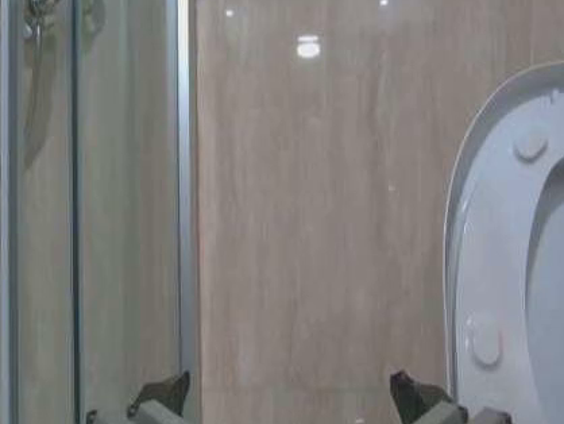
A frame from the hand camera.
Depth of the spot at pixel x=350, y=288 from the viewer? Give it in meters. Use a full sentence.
The depth of the spot at pixel x=350, y=288 is 0.832 m.
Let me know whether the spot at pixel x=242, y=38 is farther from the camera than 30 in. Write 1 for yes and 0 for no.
1
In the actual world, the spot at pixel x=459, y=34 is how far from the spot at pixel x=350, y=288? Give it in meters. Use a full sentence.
The distance separating the spot at pixel x=459, y=34 and the spot at pixel x=350, y=288 is roughly 0.431 m.
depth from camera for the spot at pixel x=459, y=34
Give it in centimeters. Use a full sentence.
The depth of the spot at pixel x=459, y=34 is 87.5 cm.
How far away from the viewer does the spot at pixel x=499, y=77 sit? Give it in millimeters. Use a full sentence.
In this image, the depth of the spot at pixel x=499, y=77 is roughly 856 mm.
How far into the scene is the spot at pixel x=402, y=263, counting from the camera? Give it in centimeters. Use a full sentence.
The camera sees the spot at pixel x=402, y=263 at a depth of 82.8 cm.
